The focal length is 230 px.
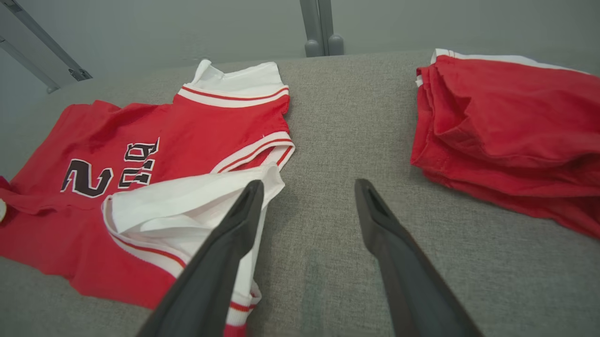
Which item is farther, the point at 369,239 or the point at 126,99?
the point at 126,99

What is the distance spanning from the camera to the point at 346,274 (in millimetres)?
157

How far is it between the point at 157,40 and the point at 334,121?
74.2 centimetres

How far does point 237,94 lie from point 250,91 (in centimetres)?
1.6

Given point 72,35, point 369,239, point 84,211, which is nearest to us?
point 369,239

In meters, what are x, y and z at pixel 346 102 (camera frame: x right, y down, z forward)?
(0.050, -0.070, 0.254)

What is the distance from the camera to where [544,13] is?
0.435m

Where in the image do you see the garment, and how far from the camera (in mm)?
(155,141), 261 mm

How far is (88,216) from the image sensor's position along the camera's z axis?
0.729 ft

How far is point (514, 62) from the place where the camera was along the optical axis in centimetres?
20.2

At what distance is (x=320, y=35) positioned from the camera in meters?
0.588

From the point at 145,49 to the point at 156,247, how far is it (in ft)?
2.694

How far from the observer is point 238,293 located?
13.6 centimetres

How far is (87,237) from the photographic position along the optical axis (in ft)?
0.683

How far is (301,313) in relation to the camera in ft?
0.494

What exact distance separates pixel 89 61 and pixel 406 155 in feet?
3.796

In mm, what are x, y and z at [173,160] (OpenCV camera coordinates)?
(-132, -6, 239)
